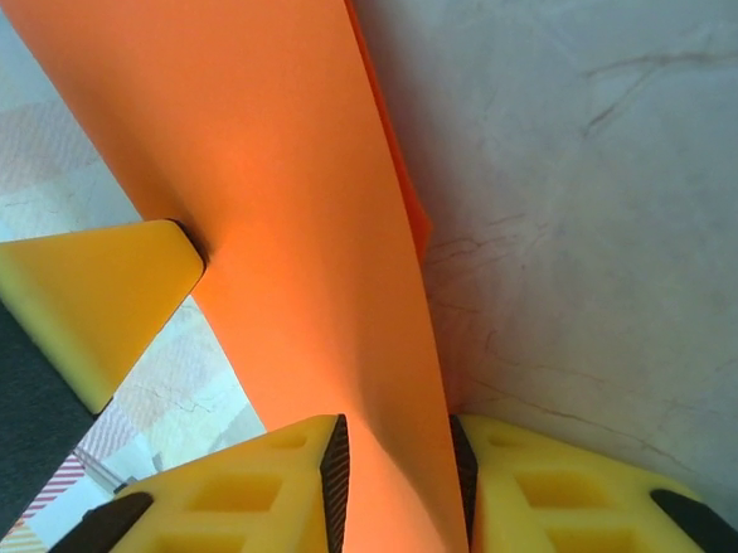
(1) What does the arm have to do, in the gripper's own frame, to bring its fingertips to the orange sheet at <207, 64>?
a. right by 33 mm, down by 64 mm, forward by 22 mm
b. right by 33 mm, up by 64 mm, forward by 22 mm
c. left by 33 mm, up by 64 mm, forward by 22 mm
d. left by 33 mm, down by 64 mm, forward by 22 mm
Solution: c
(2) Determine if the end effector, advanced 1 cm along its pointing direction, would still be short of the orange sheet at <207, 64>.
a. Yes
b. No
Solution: a
